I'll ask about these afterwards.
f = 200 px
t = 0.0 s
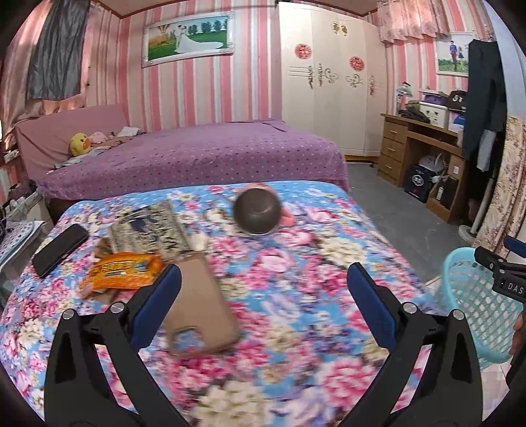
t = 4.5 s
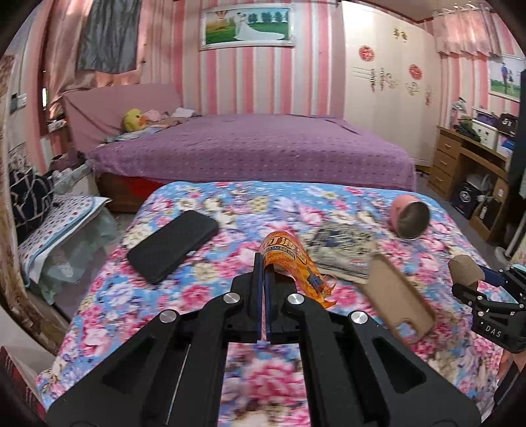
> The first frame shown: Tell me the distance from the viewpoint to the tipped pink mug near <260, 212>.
That's 33.4 centimetres.
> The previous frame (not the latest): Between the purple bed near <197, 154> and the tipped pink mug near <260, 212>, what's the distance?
My estimate is 73.5 centimetres.
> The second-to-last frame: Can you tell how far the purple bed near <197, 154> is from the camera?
Its depth is about 94.0 centimetres.
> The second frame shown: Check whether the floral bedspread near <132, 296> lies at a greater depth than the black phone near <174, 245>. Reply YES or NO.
NO
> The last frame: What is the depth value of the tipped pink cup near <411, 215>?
That's 30.9 centimetres.
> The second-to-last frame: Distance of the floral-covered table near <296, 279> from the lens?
Around 23.6 centimetres.
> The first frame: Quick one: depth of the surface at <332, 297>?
Looks like 20.7 centimetres.
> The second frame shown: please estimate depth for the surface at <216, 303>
Its depth is about 7.4 centimetres.
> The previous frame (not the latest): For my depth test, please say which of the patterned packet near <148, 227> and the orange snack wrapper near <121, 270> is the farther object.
The patterned packet is further away.
